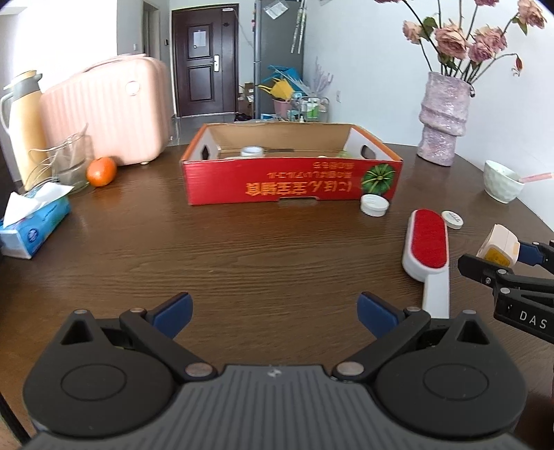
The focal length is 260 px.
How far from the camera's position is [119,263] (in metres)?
0.26

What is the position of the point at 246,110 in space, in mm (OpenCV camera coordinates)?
(-462, -1886, 3770)

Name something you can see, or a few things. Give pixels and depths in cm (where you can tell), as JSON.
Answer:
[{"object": "open red cardboard box", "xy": [294, 185], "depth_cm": 36.1}, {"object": "small white disc", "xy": [453, 219], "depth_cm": 34.2}, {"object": "white bottle cap", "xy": [374, 205], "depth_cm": 34.8}, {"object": "tissue pack", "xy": [33, 225]}, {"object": "pink case", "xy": [107, 111], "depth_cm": 39.9}]

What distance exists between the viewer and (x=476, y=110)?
56.8 centimetres

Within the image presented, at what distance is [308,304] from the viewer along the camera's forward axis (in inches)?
9.14

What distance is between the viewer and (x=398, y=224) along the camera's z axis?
0.34 meters

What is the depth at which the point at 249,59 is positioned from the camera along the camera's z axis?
374.8cm

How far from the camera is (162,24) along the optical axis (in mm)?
2810

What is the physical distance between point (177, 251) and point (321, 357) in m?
0.20

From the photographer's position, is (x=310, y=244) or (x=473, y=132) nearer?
(x=310, y=244)

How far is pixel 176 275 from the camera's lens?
0.26 metres

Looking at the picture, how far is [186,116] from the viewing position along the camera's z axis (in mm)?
4187

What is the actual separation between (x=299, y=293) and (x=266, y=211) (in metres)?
0.15

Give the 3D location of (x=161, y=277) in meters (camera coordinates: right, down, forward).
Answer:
(-0.121, 0.049, 0.253)

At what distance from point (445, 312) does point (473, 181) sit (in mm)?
505

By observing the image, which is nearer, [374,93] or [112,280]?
[112,280]

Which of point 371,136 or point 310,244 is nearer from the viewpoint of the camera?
point 310,244

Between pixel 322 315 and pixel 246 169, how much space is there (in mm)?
212
